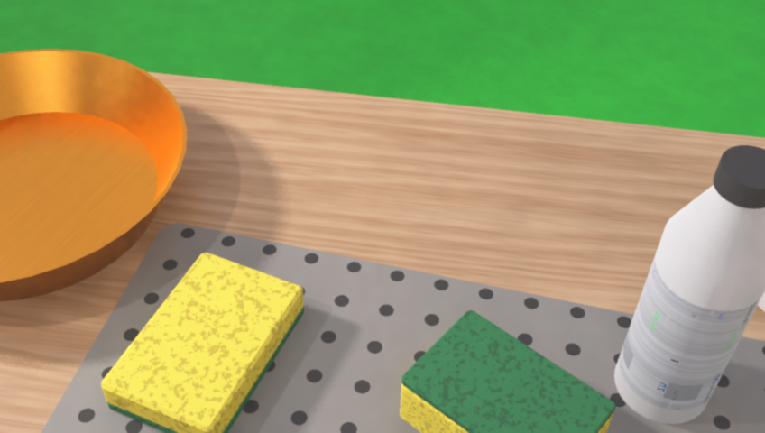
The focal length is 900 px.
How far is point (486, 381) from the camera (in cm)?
49.7
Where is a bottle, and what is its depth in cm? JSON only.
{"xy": [698, 294], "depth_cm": 44.6}
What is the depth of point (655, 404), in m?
0.517
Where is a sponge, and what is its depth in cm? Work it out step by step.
Position in the image: (205, 348)
Edge pixels: (152, 426), (252, 269)
Size in the image = √((252 − 152)² + (426 − 269)²) = 186 px
Actual size ≈ 11.5 cm
Distance = focal length × actual size ÷ size in the image = 900 × 11.5 ÷ 186 = 55.6 cm
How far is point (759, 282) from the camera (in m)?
0.439
